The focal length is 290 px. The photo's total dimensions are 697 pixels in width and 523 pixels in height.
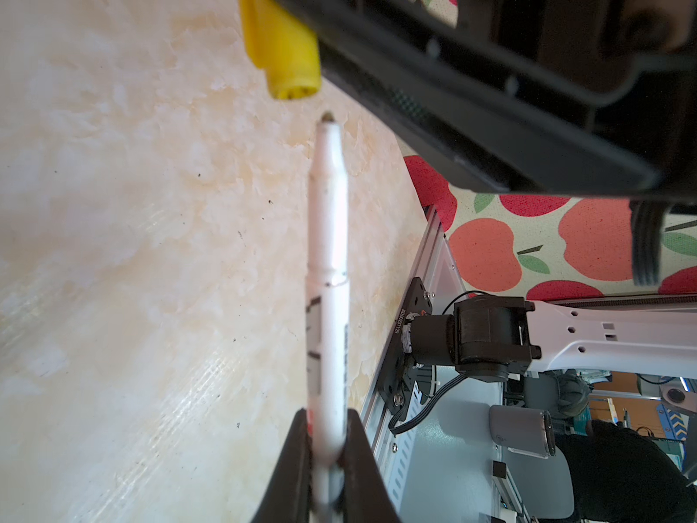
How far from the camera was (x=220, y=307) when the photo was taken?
0.665ft

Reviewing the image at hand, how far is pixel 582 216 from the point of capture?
1.825 ft

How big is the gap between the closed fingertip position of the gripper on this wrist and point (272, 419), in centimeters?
15.6

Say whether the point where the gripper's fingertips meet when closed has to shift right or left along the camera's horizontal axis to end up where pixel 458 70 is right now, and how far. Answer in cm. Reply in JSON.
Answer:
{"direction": "right", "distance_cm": 2.9}

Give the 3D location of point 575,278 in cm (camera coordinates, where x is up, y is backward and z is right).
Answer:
(-3.0, -63.0, 45.1)

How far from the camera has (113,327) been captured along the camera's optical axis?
14.9 cm

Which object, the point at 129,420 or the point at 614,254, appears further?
the point at 614,254

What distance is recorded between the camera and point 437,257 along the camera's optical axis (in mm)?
601

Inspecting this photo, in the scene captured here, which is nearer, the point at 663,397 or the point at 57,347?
the point at 57,347

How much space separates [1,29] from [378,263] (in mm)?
361

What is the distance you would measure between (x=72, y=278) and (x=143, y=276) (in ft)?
0.11

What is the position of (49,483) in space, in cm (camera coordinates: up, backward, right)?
(-9.4, -12.3, -13.5)

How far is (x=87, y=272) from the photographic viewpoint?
14.3cm

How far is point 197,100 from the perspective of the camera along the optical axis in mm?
209

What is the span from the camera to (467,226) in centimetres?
64.4

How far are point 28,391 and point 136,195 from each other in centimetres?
10.4

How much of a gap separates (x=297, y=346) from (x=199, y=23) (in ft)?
0.86

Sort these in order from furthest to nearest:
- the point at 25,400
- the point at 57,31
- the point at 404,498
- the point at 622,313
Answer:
the point at 404,498 > the point at 622,313 > the point at 57,31 > the point at 25,400

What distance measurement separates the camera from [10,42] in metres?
0.13

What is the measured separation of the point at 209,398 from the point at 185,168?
14.7cm

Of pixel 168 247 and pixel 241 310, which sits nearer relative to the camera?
pixel 168 247

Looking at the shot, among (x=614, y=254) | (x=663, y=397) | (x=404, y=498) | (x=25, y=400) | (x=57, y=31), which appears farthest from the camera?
(x=663, y=397)

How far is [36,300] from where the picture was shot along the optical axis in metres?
0.12

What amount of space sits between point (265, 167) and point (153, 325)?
15.2 centimetres

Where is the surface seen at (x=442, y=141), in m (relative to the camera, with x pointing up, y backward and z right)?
(0.028, -0.076, 0.023)

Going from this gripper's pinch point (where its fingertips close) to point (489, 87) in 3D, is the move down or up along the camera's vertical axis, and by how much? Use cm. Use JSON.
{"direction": "up", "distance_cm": 7.8}

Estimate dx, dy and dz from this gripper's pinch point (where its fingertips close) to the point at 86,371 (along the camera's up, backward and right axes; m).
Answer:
(-0.003, -0.043, -0.123)
